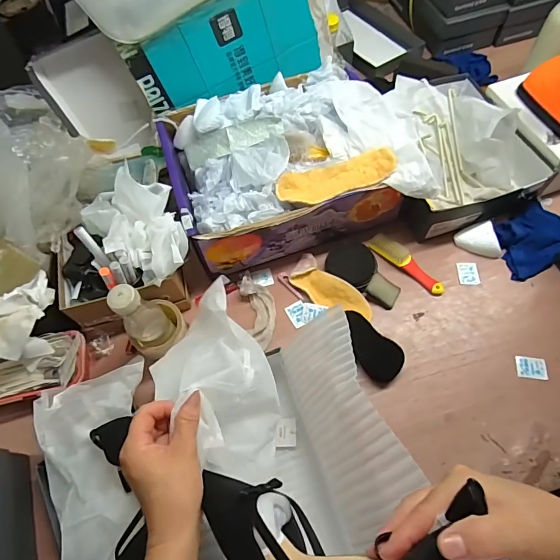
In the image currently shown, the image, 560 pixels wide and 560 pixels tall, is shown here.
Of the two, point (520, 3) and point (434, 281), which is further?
point (520, 3)

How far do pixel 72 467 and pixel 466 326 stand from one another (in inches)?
25.88

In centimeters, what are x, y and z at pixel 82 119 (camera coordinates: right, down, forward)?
(-38.0, -30.8, 77.5)

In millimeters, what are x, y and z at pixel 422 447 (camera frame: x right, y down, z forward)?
(217, 256, 616)

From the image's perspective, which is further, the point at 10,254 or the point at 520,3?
the point at 520,3

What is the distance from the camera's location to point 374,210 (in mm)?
731

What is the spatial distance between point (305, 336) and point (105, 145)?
0.537m

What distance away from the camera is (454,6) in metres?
0.920

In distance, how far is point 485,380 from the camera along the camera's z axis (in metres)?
0.656

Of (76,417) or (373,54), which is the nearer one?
(76,417)

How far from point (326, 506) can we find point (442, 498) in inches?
12.31

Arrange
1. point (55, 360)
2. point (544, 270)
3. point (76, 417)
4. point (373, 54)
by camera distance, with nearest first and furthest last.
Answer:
point (76, 417), point (55, 360), point (544, 270), point (373, 54)

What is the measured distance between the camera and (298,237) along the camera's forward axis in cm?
72.5

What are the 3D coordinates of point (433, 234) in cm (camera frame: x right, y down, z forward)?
(28.2, -8.3, 74.2)

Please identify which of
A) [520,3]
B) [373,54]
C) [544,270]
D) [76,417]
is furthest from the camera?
[373,54]

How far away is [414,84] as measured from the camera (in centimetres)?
83.0

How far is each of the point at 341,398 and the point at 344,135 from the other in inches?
18.04

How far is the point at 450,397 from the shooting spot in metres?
0.630

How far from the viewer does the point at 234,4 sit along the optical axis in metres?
0.679

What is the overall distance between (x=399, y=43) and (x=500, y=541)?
3.719 ft

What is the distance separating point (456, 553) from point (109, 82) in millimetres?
869

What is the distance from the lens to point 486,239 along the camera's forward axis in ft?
2.435

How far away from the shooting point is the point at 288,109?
28.60 inches
